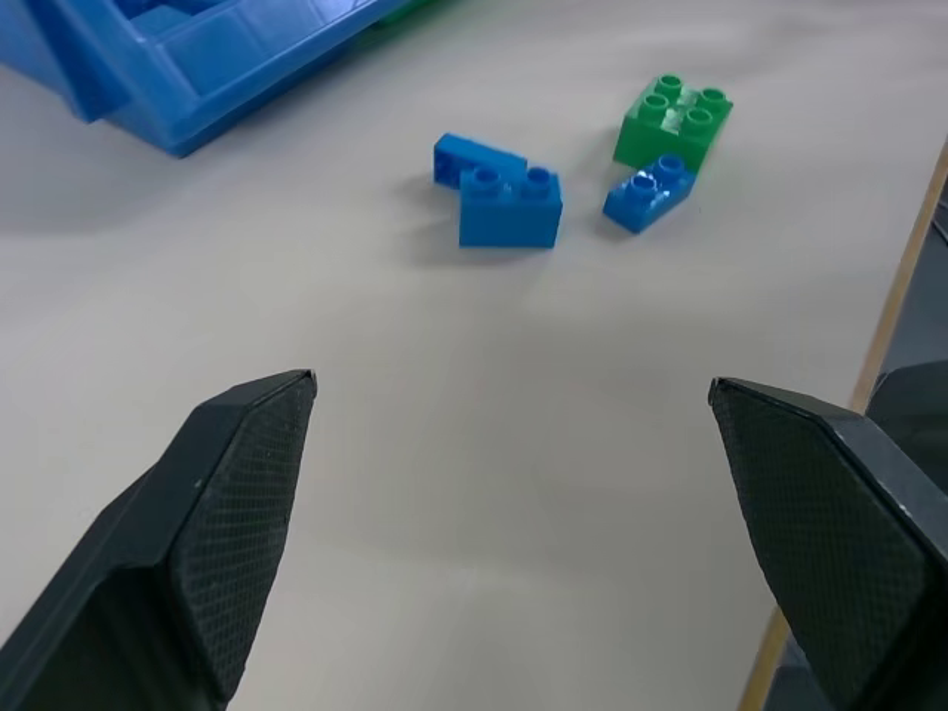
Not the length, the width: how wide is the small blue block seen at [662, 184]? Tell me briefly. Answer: Around 17 mm across.
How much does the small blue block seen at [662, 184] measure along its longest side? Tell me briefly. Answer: Approximately 29 mm.
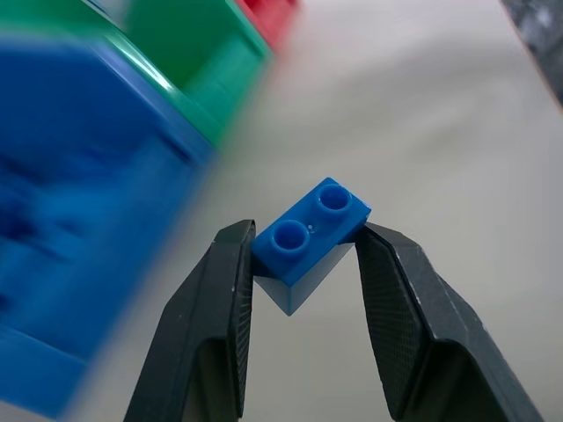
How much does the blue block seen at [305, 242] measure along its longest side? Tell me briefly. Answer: Approximately 36 mm.
